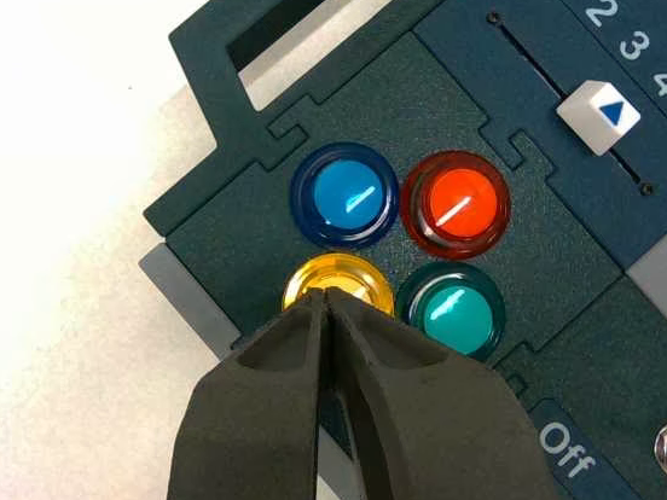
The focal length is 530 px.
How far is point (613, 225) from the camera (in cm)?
15.8
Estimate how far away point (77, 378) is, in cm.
23.8
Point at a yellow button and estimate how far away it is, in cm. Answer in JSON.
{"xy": [336, 269], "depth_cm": 15.2}
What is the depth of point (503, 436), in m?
0.071
